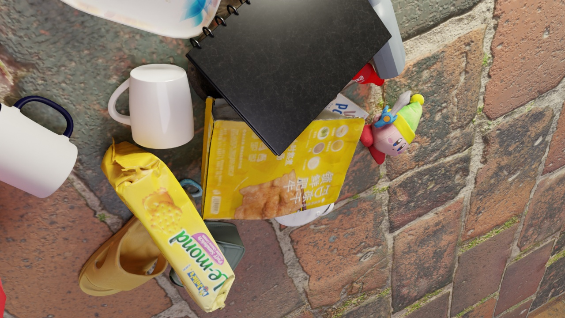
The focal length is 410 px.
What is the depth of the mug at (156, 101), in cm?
52.8
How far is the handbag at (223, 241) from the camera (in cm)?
75.2
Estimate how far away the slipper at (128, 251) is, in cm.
67.3
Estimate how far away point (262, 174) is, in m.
0.540
